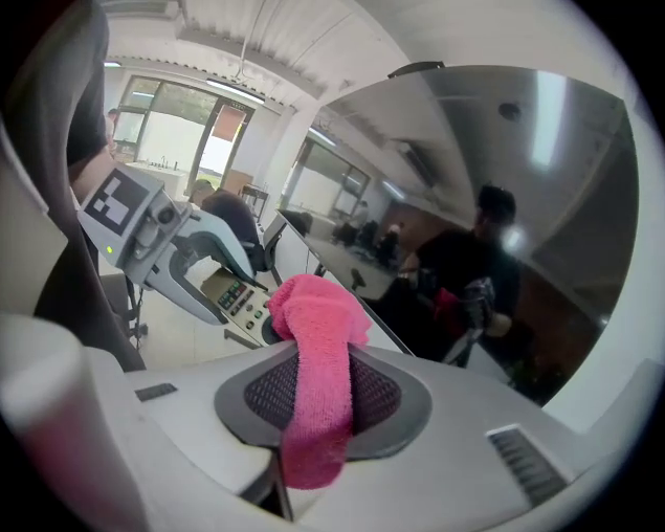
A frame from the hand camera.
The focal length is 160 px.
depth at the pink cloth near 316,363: 8.0 centimeters
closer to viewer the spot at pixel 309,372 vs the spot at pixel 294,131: the spot at pixel 309,372
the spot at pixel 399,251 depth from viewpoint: 30.7 centimeters
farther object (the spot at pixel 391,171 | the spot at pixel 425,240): the spot at pixel 391,171
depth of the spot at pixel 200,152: 238.5 centimeters
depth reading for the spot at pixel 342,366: 8.3 centimeters
